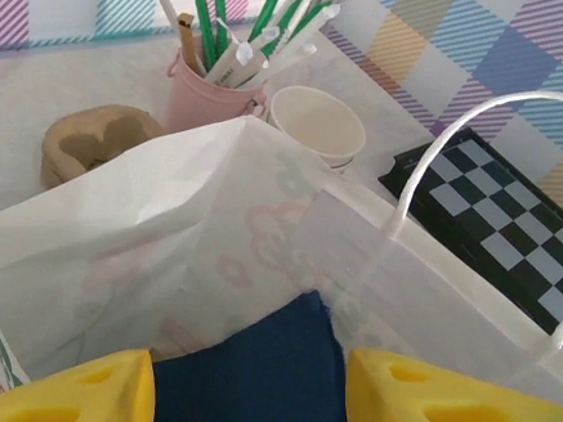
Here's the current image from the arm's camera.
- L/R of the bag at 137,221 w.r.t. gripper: left
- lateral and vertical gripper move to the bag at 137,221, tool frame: 4.0 cm to the left; 2.1 cm down
